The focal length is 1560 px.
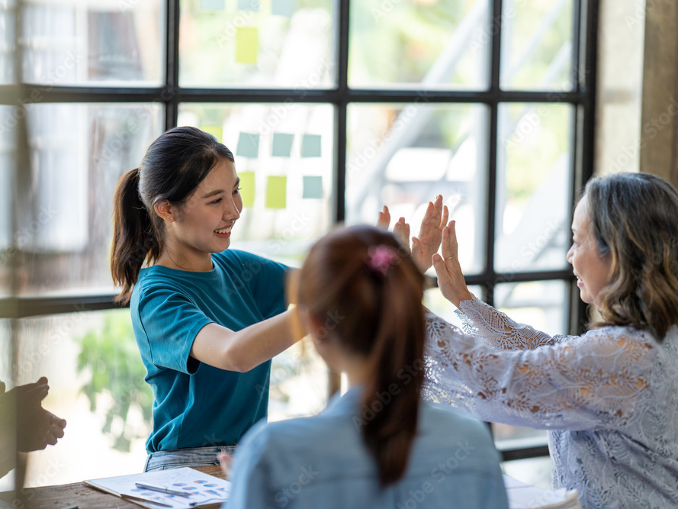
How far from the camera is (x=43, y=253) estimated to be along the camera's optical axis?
4608 millimetres

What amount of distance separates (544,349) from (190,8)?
230 centimetres

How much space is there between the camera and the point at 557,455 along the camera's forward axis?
320 cm

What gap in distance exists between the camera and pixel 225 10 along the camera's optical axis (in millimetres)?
4992

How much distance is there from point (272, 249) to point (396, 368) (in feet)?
11.0

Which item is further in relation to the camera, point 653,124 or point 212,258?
point 653,124

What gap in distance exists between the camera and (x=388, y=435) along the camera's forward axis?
204 centimetres

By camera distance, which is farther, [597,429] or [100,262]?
[100,262]

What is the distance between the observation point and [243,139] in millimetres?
5167

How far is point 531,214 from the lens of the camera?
6216 millimetres

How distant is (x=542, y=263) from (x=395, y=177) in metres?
0.85

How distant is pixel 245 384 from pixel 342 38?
1718 millimetres

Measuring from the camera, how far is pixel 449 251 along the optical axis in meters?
3.75

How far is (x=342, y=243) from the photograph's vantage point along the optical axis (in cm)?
208

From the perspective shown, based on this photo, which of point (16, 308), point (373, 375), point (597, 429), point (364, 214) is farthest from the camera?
point (364, 214)

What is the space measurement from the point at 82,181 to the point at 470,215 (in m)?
1.81

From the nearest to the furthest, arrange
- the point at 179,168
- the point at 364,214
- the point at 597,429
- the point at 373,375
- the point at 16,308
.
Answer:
the point at 373,375, the point at 597,429, the point at 179,168, the point at 16,308, the point at 364,214

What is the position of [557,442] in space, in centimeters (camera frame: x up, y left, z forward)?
(-39, -45, 321)

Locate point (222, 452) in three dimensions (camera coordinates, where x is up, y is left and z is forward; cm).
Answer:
(-47, 28, 372)

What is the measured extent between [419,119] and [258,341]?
8.61 ft

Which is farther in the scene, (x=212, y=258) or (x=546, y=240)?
(x=546, y=240)

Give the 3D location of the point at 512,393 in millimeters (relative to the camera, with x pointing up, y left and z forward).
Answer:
(-264, -329, 2960)

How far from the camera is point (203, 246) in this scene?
3841mm
